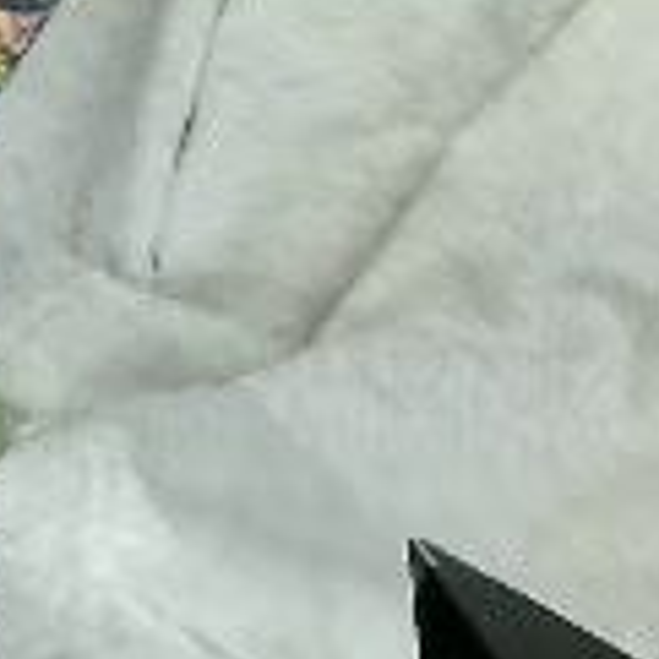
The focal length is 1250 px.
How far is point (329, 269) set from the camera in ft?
1.559

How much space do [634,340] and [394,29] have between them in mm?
146

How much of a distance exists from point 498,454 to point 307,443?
67 millimetres

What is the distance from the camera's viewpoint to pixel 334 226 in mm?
475

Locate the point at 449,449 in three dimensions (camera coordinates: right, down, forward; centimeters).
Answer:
(4.2, 4.3, 45.1)

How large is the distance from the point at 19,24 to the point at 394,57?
16.4cm

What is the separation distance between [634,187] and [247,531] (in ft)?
0.591

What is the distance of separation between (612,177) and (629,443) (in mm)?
93

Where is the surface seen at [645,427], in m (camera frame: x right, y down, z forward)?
(0.108, 0.034, 0.446)

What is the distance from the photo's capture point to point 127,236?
19.50 inches

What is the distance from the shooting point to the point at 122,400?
0.462 meters

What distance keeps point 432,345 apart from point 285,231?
74 millimetres

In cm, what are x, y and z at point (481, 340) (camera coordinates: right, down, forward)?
(5.4, 0.4, 45.3)

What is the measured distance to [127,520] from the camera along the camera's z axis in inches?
17.13

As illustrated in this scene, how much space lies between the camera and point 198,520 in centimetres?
44.0

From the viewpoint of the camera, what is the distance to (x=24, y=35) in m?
0.529

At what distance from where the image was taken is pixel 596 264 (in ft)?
1.480

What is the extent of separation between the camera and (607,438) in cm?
44.8
